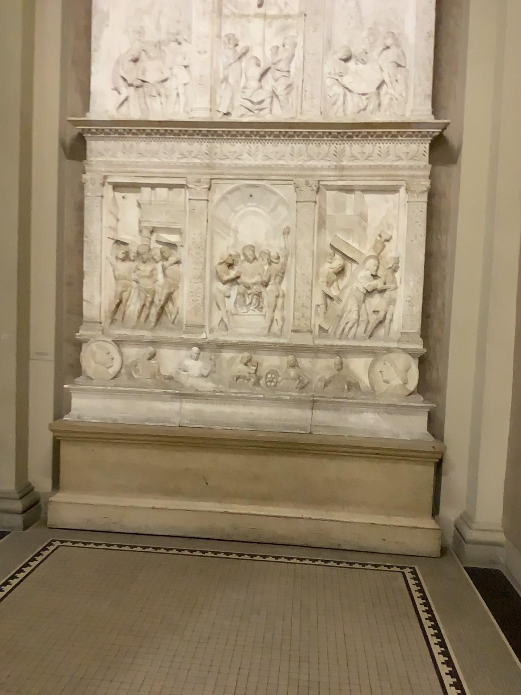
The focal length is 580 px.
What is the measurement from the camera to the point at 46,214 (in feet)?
13.7

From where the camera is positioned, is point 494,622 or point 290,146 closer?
point 494,622

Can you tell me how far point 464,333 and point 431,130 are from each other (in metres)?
1.42

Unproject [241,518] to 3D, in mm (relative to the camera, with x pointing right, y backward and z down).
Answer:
(-141, -4047, 1210)

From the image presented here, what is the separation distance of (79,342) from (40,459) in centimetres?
90

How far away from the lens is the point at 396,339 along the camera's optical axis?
407cm

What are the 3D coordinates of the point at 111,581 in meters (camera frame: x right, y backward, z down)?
(-0.87, -3.35, 1.36)

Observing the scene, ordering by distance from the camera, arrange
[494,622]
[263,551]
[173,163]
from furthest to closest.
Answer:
[173,163] → [263,551] → [494,622]

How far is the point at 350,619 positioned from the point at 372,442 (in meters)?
1.26

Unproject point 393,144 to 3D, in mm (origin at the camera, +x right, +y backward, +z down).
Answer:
(909, -3990, -1390)

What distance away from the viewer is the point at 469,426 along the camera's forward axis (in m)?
3.99

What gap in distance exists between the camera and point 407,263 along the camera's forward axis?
4.07 metres

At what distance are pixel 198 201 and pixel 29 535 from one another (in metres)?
2.60

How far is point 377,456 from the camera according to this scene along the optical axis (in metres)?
4.01

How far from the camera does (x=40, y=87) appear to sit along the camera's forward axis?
4.15m

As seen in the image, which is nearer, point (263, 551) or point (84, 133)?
point (263, 551)

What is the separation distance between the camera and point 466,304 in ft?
13.2

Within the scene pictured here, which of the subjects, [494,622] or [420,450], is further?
[420,450]

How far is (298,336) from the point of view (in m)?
4.14

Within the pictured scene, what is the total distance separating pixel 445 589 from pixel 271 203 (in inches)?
108

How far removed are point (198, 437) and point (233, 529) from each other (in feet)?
2.24

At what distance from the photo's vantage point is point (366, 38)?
3.99m

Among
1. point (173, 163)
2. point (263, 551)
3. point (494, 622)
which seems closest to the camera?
point (494, 622)
